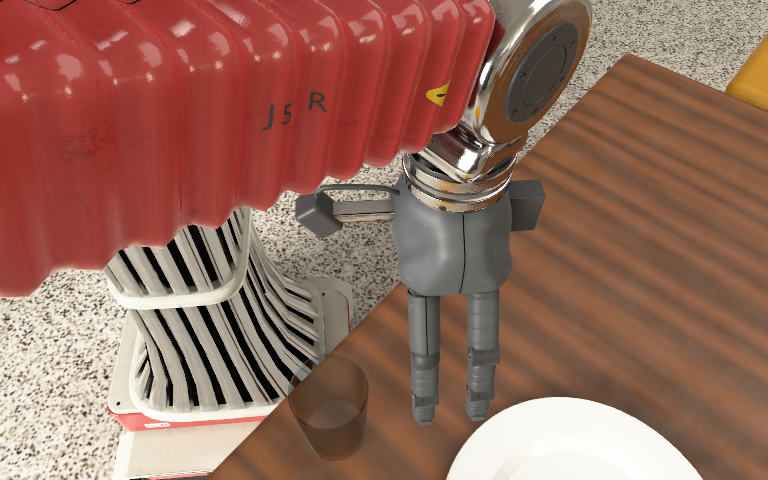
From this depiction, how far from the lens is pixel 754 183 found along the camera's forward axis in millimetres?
851

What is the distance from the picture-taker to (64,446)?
4.619ft

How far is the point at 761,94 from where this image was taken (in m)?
1.213

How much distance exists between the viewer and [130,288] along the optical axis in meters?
0.885

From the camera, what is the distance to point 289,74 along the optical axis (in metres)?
0.146

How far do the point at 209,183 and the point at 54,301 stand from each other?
1764 mm

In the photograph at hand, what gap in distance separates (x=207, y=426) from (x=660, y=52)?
2230 millimetres

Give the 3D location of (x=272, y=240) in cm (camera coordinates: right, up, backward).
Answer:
(-34.6, -0.2, -179.1)

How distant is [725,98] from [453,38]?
0.972 m

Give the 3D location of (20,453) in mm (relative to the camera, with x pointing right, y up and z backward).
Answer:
(-881, -518, -1398)

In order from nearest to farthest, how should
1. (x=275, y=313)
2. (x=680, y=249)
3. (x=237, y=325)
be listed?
(x=680, y=249) < (x=237, y=325) < (x=275, y=313)

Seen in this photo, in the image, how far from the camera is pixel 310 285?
1.382m

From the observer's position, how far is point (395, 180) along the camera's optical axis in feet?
6.381

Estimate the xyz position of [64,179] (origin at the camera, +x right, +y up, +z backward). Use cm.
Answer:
(-6.8, 1.3, -12.3)

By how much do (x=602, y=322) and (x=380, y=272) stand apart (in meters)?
1.047

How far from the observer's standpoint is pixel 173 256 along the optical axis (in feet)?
2.754

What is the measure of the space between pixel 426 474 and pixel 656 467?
0.235m

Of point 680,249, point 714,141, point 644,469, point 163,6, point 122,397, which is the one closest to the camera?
point 163,6

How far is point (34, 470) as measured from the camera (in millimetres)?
1374

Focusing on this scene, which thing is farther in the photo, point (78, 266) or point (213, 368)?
point (213, 368)

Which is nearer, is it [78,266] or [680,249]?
[78,266]

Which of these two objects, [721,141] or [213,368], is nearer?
[721,141]

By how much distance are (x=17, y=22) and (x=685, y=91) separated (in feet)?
3.492
